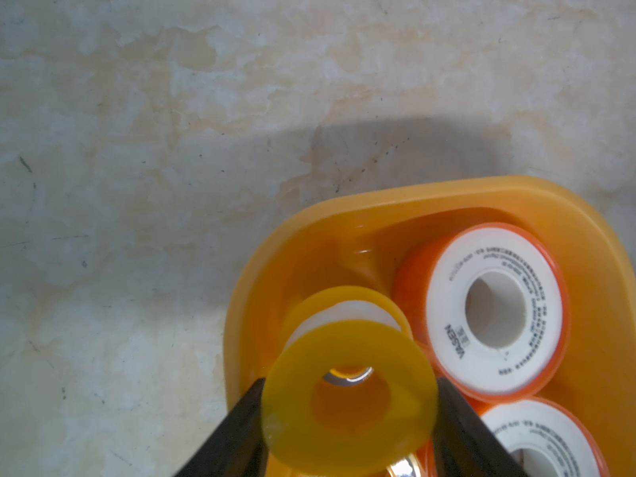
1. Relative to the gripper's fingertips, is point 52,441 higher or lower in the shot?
lower
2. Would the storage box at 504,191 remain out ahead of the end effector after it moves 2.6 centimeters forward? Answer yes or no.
yes
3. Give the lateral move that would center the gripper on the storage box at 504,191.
right by 6.0 centimeters
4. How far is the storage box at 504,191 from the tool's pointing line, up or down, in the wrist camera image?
up by 5.5 centimeters
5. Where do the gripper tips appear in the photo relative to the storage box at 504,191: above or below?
below
